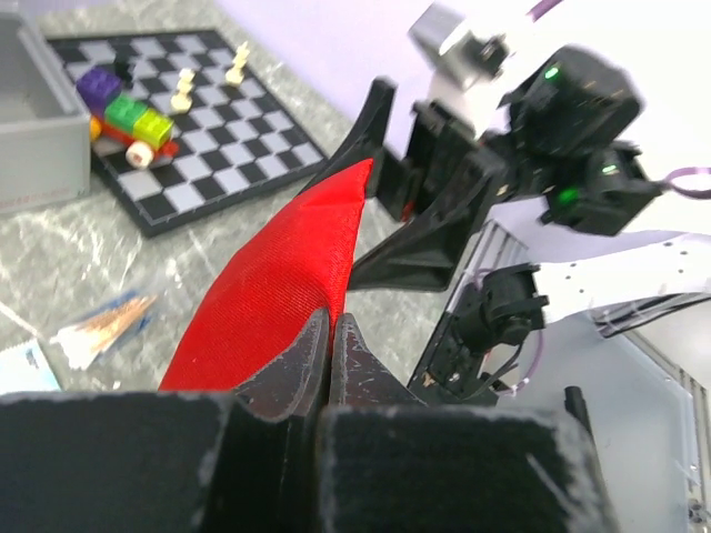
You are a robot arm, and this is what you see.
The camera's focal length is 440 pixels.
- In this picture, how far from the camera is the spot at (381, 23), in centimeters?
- It's about 70.5 cm away.
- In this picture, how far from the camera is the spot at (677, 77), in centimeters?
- It's about 56.3 cm away.
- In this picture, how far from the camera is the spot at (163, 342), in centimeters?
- It's about 44.7 cm away.
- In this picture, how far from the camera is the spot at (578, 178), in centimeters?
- It's about 33.9 cm away.
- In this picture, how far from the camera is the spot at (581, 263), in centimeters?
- It's about 51.6 cm away.
